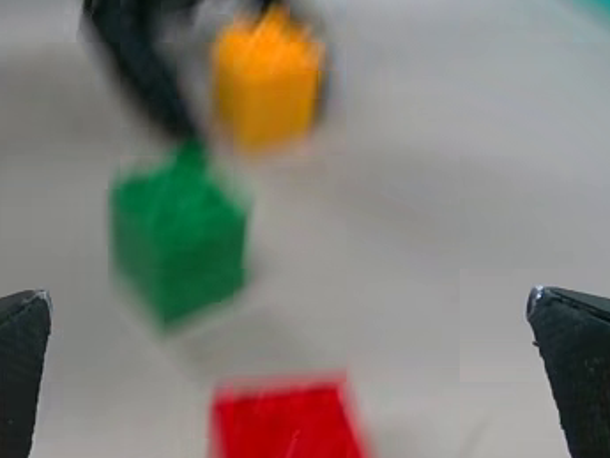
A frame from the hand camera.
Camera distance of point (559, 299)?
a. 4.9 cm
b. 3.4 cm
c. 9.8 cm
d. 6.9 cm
c
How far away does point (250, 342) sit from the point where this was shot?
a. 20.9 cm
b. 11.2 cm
a
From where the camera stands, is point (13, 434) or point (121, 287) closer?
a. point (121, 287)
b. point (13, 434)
b
